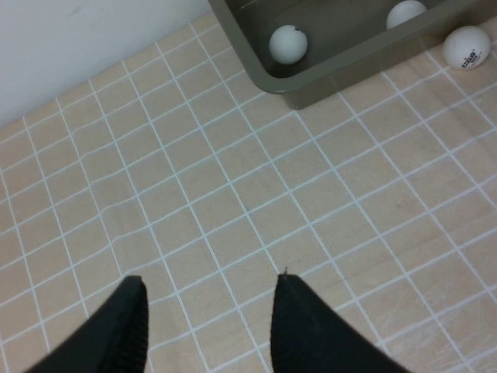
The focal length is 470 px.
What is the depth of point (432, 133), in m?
0.447
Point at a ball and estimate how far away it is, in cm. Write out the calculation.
Position in the image: (288, 44)
Edge pixels: (274, 31), (301, 58)
Apparent size = √((301 - 274)² + (58 - 31)²) = 38 px
Actual size ≈ 3.9 cm
Depth = focal length × actual size / apparent size = 470 × 3.9 / 38 = 48.2 cm
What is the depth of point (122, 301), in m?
0.099
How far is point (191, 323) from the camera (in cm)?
43.8
